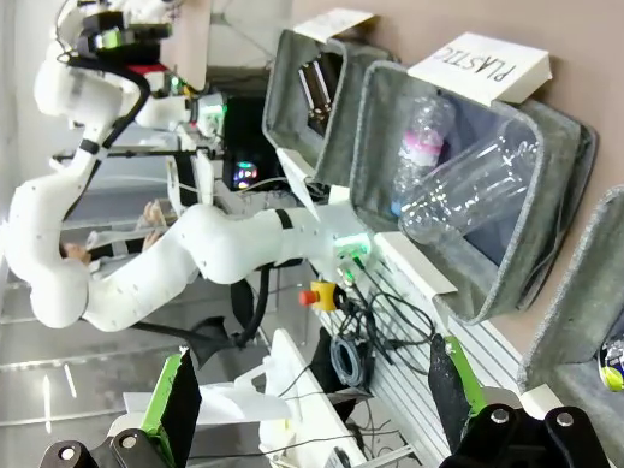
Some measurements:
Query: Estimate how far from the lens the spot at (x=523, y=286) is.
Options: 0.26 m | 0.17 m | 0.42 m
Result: 0.42 m
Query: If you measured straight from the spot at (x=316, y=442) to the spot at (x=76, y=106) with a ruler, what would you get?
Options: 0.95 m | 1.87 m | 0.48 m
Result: 0.95 m
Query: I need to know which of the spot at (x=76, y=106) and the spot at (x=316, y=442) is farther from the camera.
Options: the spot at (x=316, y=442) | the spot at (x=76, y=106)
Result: the spot at (x=316, y=442)
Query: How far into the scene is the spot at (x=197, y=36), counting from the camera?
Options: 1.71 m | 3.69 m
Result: 1.71 m
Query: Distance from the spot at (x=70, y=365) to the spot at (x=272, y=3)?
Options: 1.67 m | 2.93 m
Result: 2.93 m
